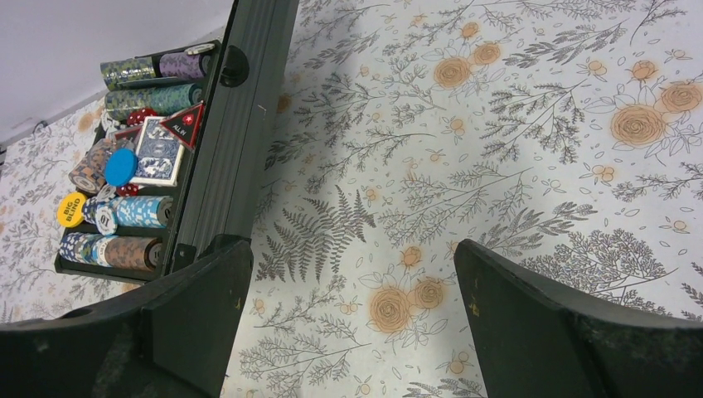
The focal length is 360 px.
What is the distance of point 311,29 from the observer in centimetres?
50.0

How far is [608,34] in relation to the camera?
348mm

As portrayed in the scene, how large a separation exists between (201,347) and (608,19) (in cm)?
44.7

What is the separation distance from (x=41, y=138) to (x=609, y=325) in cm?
92.1

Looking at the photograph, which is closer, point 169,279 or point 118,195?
point 169,279

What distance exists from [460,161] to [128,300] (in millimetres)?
332

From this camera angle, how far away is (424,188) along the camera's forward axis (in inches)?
14.71

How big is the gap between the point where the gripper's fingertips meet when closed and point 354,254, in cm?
23.5

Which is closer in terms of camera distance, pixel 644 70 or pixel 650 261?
pixel 650 261

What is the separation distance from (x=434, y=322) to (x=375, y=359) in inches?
2.70

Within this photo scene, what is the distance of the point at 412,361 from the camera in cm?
33.1

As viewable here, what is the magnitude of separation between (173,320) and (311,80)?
0.43m

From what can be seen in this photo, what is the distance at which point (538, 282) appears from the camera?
0.10 metres

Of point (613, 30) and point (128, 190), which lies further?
point (128, 190)

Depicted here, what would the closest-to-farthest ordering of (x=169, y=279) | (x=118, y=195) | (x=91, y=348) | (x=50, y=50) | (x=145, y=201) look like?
(x=91, y=348)
(x=169, y=279)
(x=145, y=201)
(x=118, y=195)
(x=50, y=50)

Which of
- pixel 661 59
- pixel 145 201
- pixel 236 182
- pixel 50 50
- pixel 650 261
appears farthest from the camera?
pixel 50 50

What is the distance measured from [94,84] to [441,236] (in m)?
0.69

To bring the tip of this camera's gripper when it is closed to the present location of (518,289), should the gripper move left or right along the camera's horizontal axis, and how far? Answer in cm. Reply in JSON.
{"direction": "right", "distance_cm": 4.3}

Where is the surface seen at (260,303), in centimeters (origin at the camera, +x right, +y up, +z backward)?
(-10.7, -11.5, -40.7)

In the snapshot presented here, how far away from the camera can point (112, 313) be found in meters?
0.07

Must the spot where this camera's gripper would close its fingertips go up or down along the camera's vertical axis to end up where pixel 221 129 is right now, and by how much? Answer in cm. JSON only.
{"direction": "up", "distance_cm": 6.9}

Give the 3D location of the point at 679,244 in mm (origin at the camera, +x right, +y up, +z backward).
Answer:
(258, -33, -282)

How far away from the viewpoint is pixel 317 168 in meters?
0.43

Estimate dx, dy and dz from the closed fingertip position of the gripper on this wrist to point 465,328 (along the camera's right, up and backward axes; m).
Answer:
(0.101, -0.095, -0.173)

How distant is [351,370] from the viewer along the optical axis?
349mm

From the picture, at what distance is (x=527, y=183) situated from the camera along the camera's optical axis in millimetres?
337

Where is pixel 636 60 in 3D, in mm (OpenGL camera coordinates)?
(263, 133, -332)
